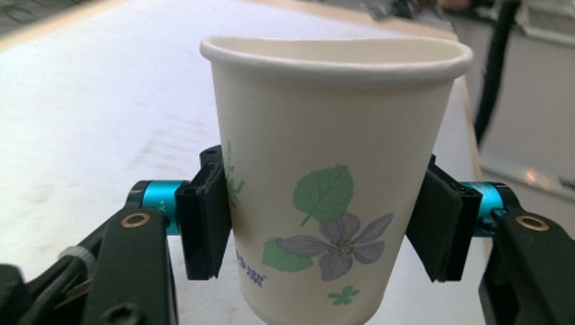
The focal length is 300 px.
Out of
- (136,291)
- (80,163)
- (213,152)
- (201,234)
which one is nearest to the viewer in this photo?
(136,291)

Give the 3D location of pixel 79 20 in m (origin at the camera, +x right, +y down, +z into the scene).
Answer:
(-0.281, -0.191, 0.393)

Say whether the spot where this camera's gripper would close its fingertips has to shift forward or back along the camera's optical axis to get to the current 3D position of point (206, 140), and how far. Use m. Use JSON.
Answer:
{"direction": "forward", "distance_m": 0.140}

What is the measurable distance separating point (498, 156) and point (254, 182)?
1244mm

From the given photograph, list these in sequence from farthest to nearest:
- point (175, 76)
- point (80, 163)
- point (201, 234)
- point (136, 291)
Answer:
point (175, 76), point (80, 163), point (201, 234), point (136, 291)

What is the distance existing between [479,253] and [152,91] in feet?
1.035

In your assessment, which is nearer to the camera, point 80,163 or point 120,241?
point 120,241

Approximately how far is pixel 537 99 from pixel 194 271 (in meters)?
1.721

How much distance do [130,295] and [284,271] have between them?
41 mm

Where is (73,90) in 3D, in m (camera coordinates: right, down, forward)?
(-0.211, -0.072, 0.288)

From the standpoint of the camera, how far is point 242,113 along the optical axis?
63 mm

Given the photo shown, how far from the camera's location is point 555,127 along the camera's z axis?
1.173m

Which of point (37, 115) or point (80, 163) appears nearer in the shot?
point (80, 163)

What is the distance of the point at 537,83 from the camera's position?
4.661 feet

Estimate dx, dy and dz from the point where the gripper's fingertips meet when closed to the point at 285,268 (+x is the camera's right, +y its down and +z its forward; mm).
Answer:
(-10, 21, -34)

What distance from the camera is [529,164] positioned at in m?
1.032

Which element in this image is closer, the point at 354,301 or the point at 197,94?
the point at 354,301

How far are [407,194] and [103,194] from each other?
21.0cm

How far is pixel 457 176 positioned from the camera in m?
0.249

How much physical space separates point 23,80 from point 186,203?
13.31 inches

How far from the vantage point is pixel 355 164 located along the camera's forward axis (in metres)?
0.062

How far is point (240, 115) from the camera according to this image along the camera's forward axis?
0.064 m

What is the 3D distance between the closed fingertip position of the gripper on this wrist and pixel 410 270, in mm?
118

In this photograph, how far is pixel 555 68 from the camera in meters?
1.544

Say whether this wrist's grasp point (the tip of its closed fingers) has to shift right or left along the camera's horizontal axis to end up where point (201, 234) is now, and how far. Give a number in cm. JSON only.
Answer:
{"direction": "left", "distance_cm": 3.2}

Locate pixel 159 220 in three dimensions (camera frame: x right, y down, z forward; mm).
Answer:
(-29, 13, 67)

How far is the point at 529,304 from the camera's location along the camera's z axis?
5.3 cm
